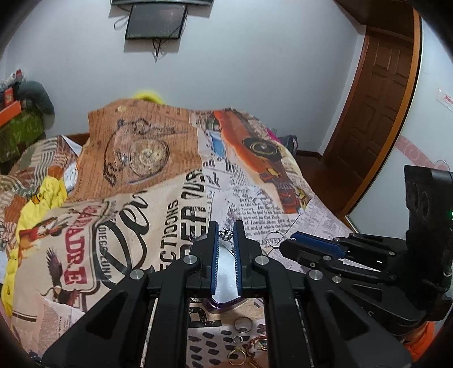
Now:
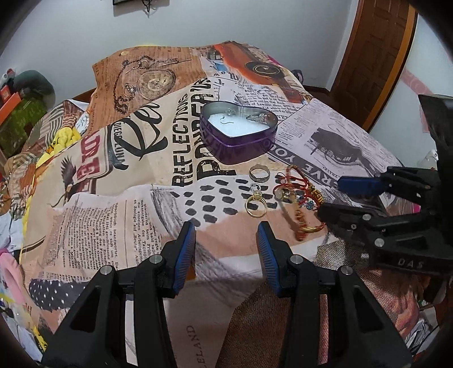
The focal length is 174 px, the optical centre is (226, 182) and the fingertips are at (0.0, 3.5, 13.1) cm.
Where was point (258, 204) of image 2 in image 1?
[238, 354]
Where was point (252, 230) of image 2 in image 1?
out of view
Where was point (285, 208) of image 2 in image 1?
[261, 356]
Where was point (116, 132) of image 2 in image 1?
[101, 240]
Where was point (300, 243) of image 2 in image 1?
out of view
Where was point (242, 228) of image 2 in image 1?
out of view
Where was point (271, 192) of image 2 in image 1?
[251, 342]
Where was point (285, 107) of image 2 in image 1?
[280, 223]
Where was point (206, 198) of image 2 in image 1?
[194, 348]
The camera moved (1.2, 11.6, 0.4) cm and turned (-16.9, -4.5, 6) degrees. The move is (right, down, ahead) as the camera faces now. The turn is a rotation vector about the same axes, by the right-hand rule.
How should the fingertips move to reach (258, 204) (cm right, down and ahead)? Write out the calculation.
In image 1: (238, 354)
Lens distortion: too large to triangulate
Estimated depth ~ 15.2 cm
Right of the camera = (x - centre x) * depth / focal length = (258 - 226) * 15.2 / 174 = 2.8 cm
Down from the camera = (y - centre y) * depth / focal length = (204 - 182) * 15.2 / 174 = 1.9 cm
From the fingertips = (right, down, depth) - fingertips = (2.8, 1.9, 15.2) - (0.0, 3.5, 13.1) = (2.8, -1.6, 2.1) cm
Between the fingers? no
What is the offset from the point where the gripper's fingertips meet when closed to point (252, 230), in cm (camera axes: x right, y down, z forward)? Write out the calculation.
In image 1: out of view, so can't triangulate
Estimated depth ~ 13.1 cm
Right of the camera = (x - centre x) * depth / focal length = (252 - 226) * 13.1 / 174 = 2.0 cm
Down from the camera = (y - centre y) * depth / focal length = (230 - 182) * 13.1 / 174 = 3.6 cm
From the fingertips = (right, down, depth) - fingertips = (2.0, 3.6, 13.1) - (0.0, 3.5, 13.1) = (2.0, 0.1, 0.0) cm
Between the fingers? maybe
